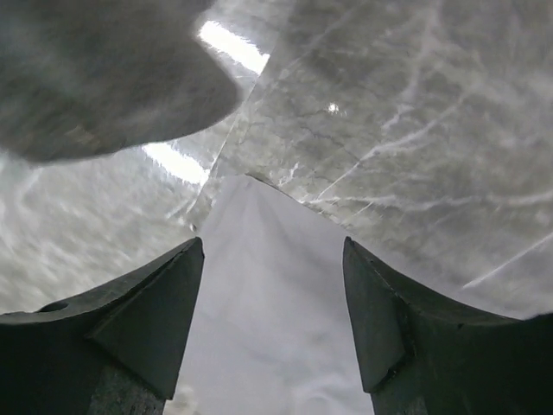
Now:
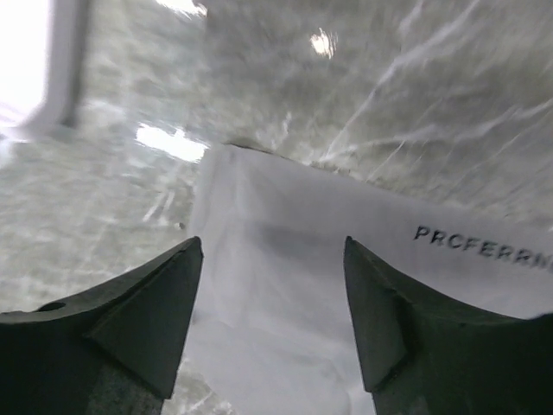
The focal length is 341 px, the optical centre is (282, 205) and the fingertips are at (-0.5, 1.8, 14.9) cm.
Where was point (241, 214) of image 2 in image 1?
[244, 228]
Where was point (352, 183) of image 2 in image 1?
[330, 224]
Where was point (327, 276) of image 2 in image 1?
[301, 291]
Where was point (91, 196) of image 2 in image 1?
[129, 189]
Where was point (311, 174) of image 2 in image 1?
[302, 210]
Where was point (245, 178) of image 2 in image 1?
[253, 202]
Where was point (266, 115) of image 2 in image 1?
[280, 161]
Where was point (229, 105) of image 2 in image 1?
[255, 148]
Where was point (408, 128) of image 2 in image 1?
[376, 194]
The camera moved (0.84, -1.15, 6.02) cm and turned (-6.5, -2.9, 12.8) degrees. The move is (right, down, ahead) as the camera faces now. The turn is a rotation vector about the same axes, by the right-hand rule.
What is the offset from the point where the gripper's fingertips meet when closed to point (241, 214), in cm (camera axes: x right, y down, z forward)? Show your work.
In image 1: (244, 228)
Lens distortion: small
With the camera's turn undone = (244, 228) rotated by (6.5, 2.9, -12.8) degrees = (263, 195)
Shift in x = 263 - 241 = 22 px
Pixels from centre = 263 - 282 = -19 px
Depth = (focal length * move right - pixels from centre * move ahead) / shift = (341 * 0.84 - (-19) * 6.02) / 22 = (286.44 - (-114.38)) / 22 = 400.82 / 22 = 18.2 cm
Right of the camera = (x - centre x) * depth / focal length = (241 - 282) * 18.2 / 341 = -2.2 cm
Down from the camera = (y - centre y) * depth / focal length = (214 - 205) * 18.2 / 341 = 0.5 cm
From the fingertips = (right, down, depth) - fingertips = (-2.2, 0.5, 18.2) - (-0.5, 1.8, 14.9) = (-1.7, -1.3, 3.3) cm
Is that point where the fingertips would close? no
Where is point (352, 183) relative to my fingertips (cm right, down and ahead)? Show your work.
In image 1: (330, 224)
Lens distortion: small
With the camera's turn undone = (330, 224) rotated by (6.5, 2.9, -12.8) degrees = (346, 172)
Shift in y = 172 - 183 = -11 px
Pixels from centre = 172 - 205 = -33 px
Depth = (focal length * move down - pixels from centre * move ahead) / shift = (341 * (-1.15) - (-33) * 6.02) / (-11) = (-392.15 - (-198.66)) / (-11) = -193.49 / (-11) = 17.6 cm
Right of the camera = (x - centre x) * depth / focal length = (352 - 282) * 17.6 / 341 = 3.6 cm
Down from the camera = (y - centre y) * depth / focal length = (183 - 205) * 17.6 / 341 = -1.1 cm
From the fingertips = (right, down, depth) - fingertips = (3.6, -1.1, 17.6) - (-0.5, 1.8, 14.9) = (4.1, -2.9, 2.7) cm
Is that point where the fingertips would close? no
